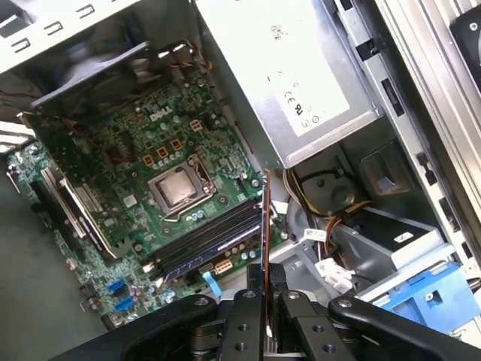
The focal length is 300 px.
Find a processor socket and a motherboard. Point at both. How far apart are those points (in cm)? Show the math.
Processor socket: at (184, 186), depth ~ 34.3 cm
Motherboard: at (144, 195), depth ~ 34.7 cm
Gap across the image ~ 4.9 cm
Depth gap = 34.7 - 34.3 = 0.4 cm
Distance = sqrt(gap across the image**2 + depth gap**2) = sqrt(4.9**2 + 0.4**2) = 4.9 cm
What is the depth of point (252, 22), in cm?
20.1
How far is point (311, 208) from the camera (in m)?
0.359
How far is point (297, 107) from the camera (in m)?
0.206
